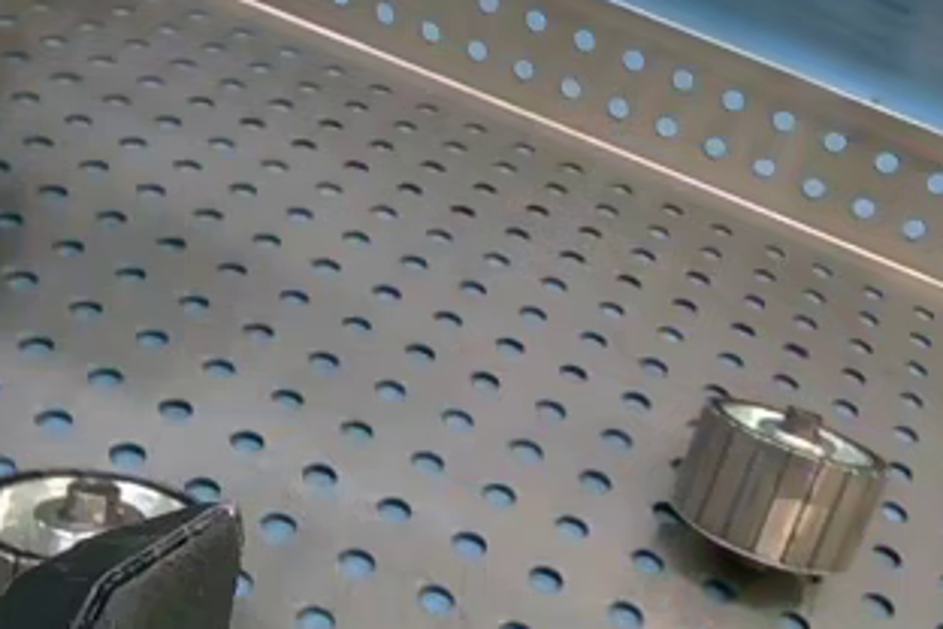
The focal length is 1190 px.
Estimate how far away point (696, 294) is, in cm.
29.7
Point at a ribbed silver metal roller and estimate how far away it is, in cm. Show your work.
Position in the image: (775, 485)
Edge pixels: (692, 445), (865, 525)
Apparent size = √((865 - 692)² + (525 - 445)²) = 191 px
Real size ≈ 3.4 cm
Distance = focal length · real size / apparent size = 1190 · 3.4 / 191 = 21.2 cm
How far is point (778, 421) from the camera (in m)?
0.224
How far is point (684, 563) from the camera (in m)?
0.223
